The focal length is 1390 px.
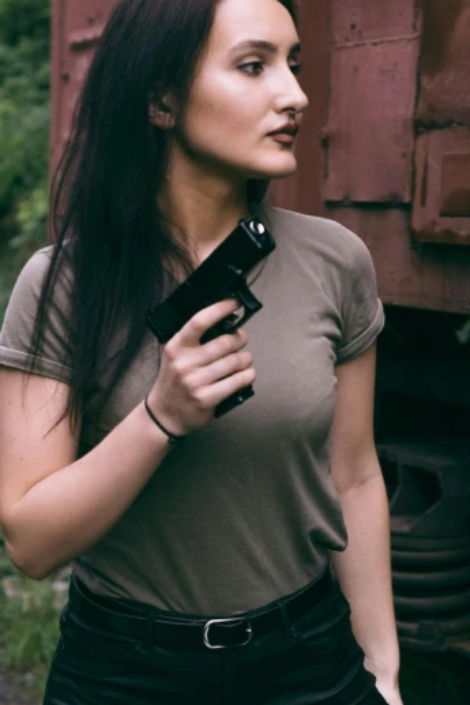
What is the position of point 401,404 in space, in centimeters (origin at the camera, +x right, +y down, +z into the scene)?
(47, 15, 394)

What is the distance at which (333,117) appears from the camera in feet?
11.3

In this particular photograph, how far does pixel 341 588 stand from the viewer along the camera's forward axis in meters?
2.22

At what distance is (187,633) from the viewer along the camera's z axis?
189 centimetres

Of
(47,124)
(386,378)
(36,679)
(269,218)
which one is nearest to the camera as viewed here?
(269,218)

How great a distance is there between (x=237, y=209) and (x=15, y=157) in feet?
40.6

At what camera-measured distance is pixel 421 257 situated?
308cm

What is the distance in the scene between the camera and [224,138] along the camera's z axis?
76.4 inches

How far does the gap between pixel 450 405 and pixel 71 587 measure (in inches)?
78.4

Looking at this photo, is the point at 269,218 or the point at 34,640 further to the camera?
the point at 34,640

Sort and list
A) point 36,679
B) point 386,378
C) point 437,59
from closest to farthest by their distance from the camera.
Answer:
point 437,59 → point 386,378 → point 36,679

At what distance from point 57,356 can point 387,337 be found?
1993mm

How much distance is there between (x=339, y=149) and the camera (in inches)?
135

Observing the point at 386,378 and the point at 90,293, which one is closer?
the point at 90,293

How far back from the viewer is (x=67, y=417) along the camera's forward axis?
188 cm

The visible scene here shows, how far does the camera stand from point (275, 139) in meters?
1.94

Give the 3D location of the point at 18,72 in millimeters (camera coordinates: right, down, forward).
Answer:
(-2560, -3301, 16411)

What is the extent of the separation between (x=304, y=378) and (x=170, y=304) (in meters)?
0.29

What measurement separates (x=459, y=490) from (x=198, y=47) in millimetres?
1847

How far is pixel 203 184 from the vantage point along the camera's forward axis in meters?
2.02

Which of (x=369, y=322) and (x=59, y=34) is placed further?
(x=59, y=34)

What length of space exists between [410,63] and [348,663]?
1.61m

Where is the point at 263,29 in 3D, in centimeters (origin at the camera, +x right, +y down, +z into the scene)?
(4, -45, 194)
